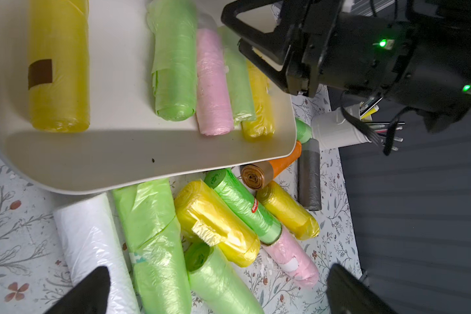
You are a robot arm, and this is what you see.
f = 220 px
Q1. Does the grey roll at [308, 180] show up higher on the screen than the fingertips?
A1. yes

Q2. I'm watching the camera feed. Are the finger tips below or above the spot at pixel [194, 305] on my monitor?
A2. above

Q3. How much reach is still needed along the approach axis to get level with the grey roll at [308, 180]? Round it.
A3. 13 in

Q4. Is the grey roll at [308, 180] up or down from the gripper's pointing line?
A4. down

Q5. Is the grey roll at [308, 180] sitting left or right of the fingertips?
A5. right

